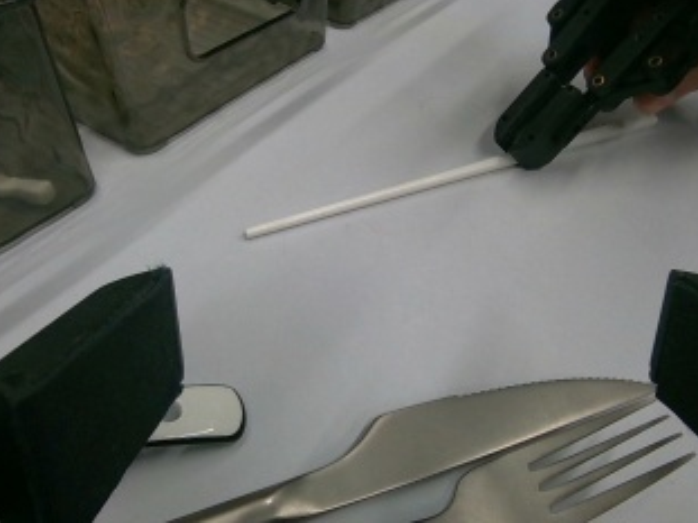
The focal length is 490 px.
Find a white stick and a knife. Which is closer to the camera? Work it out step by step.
White stick: at (609, 131), depth ≈ 27.9 cm
Knife: at (429, 438), depth ≈ 14.3 cm
Comparison: 14.3 < 27.9
Answer: knife
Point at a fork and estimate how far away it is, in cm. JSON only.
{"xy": [519, 488], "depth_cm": 13.6}
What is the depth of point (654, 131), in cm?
28.5
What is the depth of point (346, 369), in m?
0.158
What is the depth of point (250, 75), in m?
0.252
